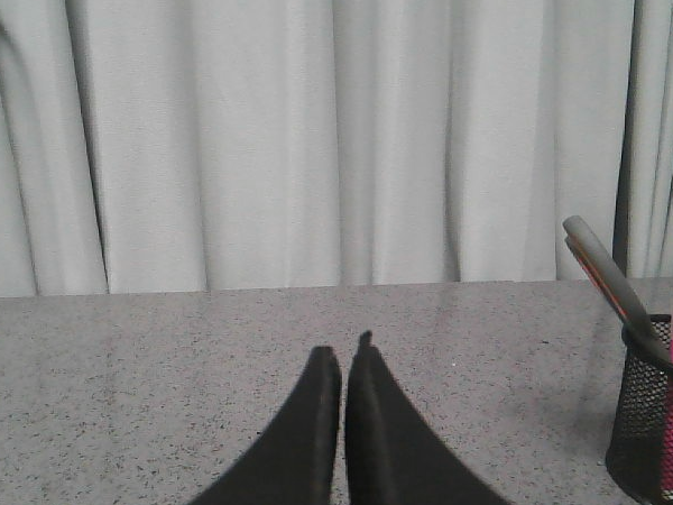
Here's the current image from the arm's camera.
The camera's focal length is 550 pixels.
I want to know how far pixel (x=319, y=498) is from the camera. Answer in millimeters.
Around 65mm.
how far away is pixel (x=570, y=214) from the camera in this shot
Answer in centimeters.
Pixel (x=570, y=214) sits about 73.6cm away.
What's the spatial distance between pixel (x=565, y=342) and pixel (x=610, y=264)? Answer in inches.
Somewhere around 10.0in.
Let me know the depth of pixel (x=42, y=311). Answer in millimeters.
576mm, roughly.
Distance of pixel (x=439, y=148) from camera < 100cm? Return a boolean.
true
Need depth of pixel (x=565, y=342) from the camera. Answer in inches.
21.6in or so.
